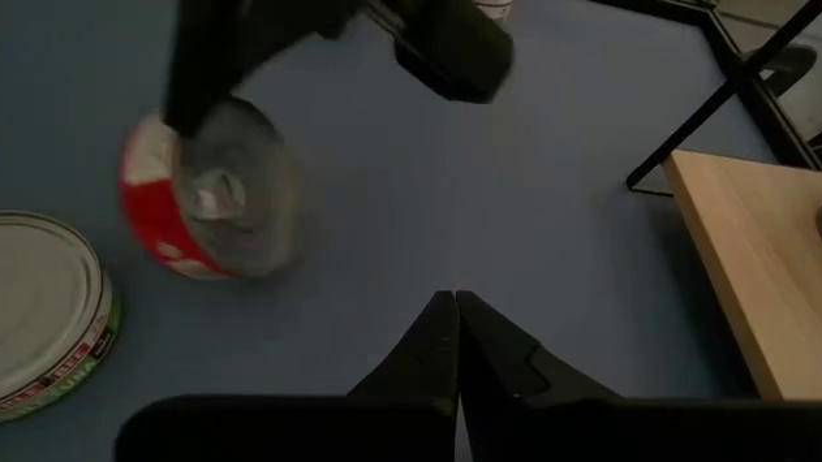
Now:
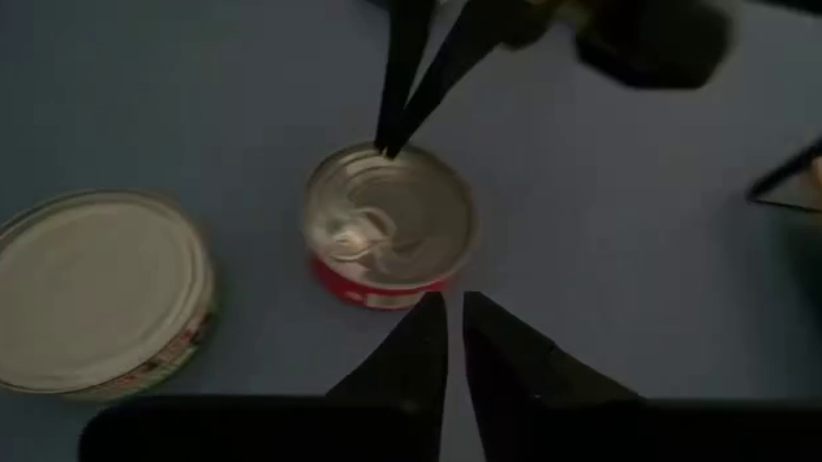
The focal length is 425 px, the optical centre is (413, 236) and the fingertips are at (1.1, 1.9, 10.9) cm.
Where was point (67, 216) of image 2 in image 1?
out of view
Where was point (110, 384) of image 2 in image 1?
[1, 403]
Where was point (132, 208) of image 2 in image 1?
[20, 230]
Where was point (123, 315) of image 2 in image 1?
[12, 335]
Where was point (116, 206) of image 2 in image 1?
[5, 228]
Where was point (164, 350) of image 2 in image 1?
[59, 365]
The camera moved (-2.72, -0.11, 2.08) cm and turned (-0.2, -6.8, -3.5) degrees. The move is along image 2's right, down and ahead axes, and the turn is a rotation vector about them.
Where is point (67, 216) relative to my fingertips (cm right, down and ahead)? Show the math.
Match in image 1: out of view, so can't triangulate
Estimated depth ≈ 17.4 cm
Right of the camera ≈ -14.4 cm
Down from the camera ≈ -0.8 cm
From the fingertips = (right, down, depth) - fingertips = (-14.4, -0.8, 17.4) - (1.1, 1.9, 10.9) = (-15.5, -2.7, 6.5) cm
Would the fingertips close on that exact spot? no
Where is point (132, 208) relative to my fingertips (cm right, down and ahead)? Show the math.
Match in image 1: (20, 230)
Lens distortion: small, but the point shifts too little to triangulate reliably
Estimated depth ≈ 18.1 cm
Right of the camera = (x - centre x) * depth / focal length = (132 - 413) * 18.1 / 425 = -12.0 cm
Down from the camera = (y - centre y) * depth / focal length = (208 - 236) * 18.1 / 425 = -1.2 cm
From the fingertips = (right, down, depth) - fingertips = (-12.0, -1.2, 18.1) - (1.1, 1.9, 10.9) = (-13.1, -3.1, 7.2) cm
Would the fingertips close on that exact spot? no
